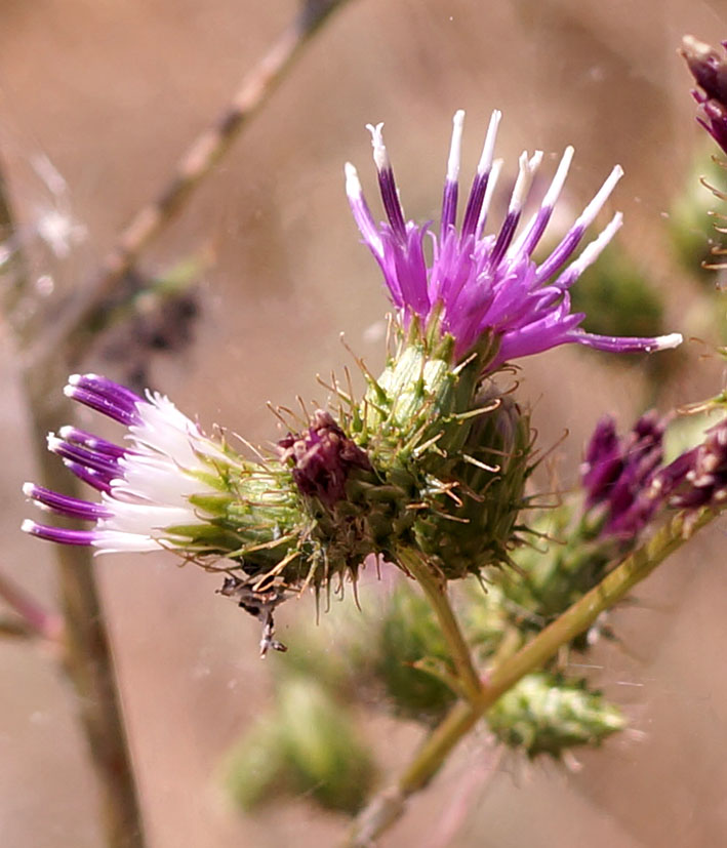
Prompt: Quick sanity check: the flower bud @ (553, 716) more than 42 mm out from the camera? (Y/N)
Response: Y.

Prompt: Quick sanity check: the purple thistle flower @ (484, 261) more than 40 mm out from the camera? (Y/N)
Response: Y.

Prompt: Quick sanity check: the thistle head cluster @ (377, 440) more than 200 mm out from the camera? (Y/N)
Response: N.

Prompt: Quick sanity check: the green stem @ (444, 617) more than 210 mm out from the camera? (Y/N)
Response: N.

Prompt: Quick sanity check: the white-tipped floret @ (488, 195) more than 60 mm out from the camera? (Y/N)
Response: Y.

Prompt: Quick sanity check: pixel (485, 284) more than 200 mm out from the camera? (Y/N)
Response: N.

